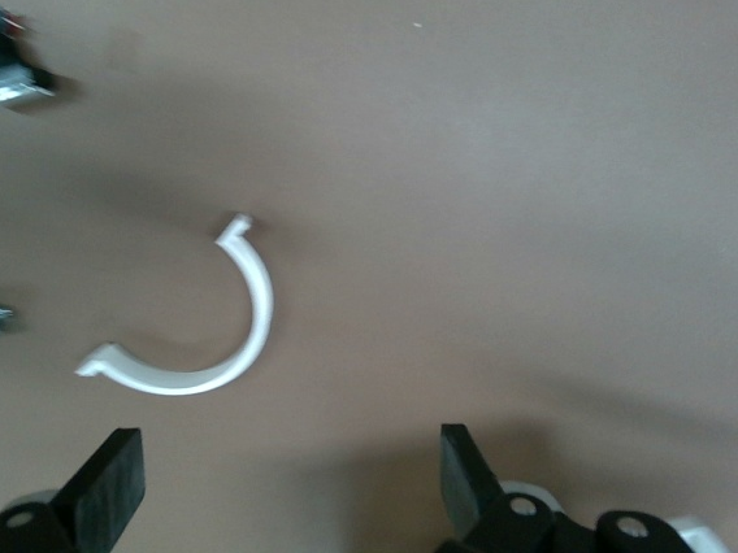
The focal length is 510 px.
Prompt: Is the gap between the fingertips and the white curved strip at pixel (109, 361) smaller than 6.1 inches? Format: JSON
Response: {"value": false}

